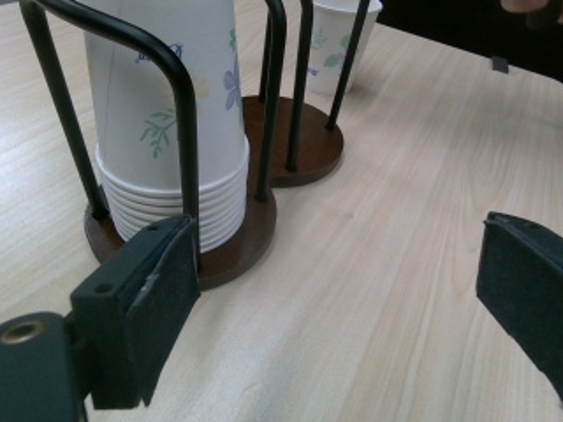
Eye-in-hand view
Quick check: how far is the spot at pixel (263, 405) from the spot at pixel (342, 329)?
1) 0.053 m
2) 0.037 m
Answer:
1) 0.053 m
Quick check: how far is the spot at pixel (155, 268) from the spot at pixel (391, 229)?
1) 0.104 m
2) 0.195 m
3) 0.689 m
4) 0.367 m
Answer:
2) 0.195 m
Quick check: how far is the spot at pixel (365, 238) from the spot at pixel (433, 150)?
1) 0.270 m
2) 0.130 m
3) 0.062 m
Answer:
2) 0.130 m
Is the camera closer to the spot at pixel (391, 229) than to the spot at pixel (263, 405)?
1) No
2) Yes
Answer:
1) No
How far off is the spot at pixel (342, 329) from whoever took this picture?
1) 0.410 m
2) 0.281 m
3) 0.598 m
4) 0.192 m
Answer:
4) 0.192 m
Is the spot at pixel (365, 238) more remote from the camera than the spot at pixel (289, 313)?
1) No
2) Yes
Answer:
2) Yes
